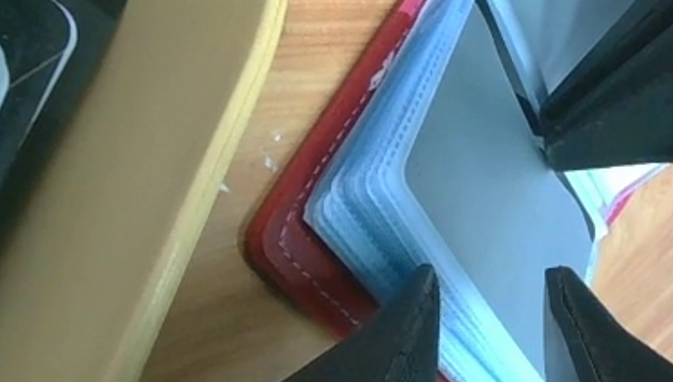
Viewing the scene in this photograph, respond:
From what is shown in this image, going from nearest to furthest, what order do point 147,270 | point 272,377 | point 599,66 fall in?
point 147,270, point 272,377, point 599,66

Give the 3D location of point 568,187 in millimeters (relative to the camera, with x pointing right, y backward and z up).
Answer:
(60, -197, 1)

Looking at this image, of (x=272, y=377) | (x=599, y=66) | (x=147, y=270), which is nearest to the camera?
(x=147, y=270)

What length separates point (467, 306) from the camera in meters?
0.16

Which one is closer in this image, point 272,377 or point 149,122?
point 149,122

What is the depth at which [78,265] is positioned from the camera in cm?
7.8

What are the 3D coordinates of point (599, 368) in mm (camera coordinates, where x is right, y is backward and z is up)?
(31, -89, -21)

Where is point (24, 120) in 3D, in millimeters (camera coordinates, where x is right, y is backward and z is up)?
(-29, -83, 7)

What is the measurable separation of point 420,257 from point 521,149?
0.05 metres

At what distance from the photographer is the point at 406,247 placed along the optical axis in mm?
143

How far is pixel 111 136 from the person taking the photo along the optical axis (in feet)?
0.28

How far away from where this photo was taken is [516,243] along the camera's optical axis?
17.3 centimetres

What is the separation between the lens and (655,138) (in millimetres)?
172

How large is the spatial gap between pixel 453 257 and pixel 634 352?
61 millimetres

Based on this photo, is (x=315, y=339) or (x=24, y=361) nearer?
(x=24, y=361)

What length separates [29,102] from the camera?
8.3 centimetres

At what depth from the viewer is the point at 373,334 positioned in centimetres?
10.8

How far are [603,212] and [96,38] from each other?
16.0 centimetres

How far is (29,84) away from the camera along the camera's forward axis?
8.3cm

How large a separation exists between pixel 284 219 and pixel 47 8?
0.06 meters

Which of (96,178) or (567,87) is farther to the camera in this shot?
(567,87)

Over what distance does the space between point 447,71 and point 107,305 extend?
0.323 feet

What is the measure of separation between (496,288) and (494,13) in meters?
0.06
